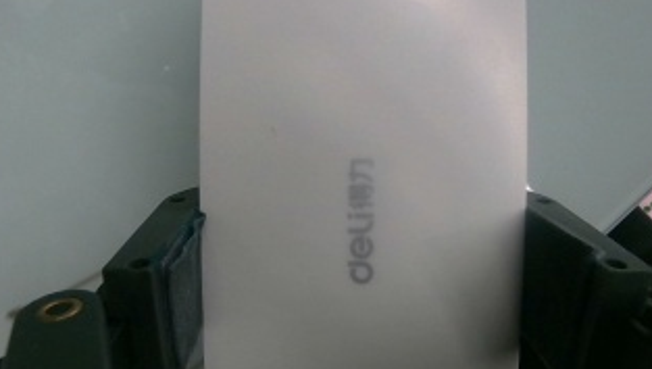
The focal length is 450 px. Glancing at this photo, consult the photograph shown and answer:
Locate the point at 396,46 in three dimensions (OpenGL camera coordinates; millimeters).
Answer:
(14, 27, -90)

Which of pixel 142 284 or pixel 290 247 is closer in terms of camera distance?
pixel 142 284

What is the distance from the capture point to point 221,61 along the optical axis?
0.291 ft

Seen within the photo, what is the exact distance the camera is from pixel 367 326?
0.09 meters

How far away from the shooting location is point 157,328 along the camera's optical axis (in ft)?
0.23

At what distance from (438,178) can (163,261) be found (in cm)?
5.2

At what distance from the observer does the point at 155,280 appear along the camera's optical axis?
0.221 ft

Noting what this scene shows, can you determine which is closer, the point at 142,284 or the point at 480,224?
the point at 142,284

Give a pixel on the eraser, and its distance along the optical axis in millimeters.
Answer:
(361, 215), 87 millimeters

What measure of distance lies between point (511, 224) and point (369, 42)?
0.04 m

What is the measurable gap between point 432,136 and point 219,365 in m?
0.06

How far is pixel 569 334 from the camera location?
76mm

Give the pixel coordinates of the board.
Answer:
[34,90]

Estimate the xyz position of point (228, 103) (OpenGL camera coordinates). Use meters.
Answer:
(-0.019, 0.016, -0.088)

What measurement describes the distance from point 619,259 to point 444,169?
0.106 ft

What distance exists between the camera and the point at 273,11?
0.295 ft

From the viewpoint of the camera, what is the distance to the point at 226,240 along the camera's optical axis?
0.09 metres

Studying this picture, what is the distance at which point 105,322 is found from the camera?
2.50 inches
